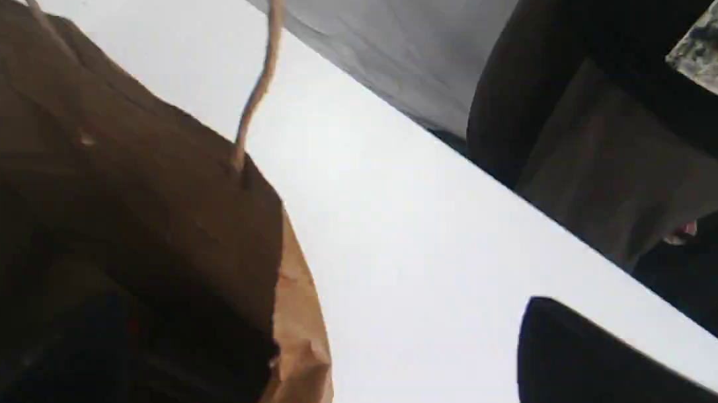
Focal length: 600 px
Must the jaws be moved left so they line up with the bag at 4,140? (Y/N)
Y.

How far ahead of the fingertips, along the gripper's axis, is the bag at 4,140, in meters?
0.180 m.

